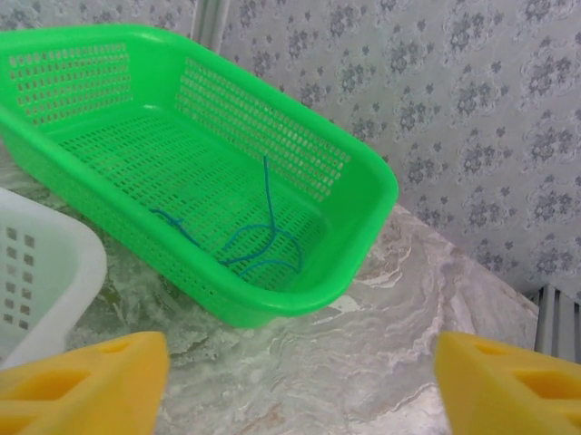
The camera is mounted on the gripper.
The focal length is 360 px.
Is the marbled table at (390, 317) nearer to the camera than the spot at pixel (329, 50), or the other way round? The marbled table at (390, 317)
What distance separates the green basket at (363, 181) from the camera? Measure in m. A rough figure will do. 0.40 m
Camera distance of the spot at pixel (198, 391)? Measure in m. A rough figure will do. 0.26 m
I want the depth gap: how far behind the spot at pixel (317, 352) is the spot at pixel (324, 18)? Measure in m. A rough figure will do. 0.24 m
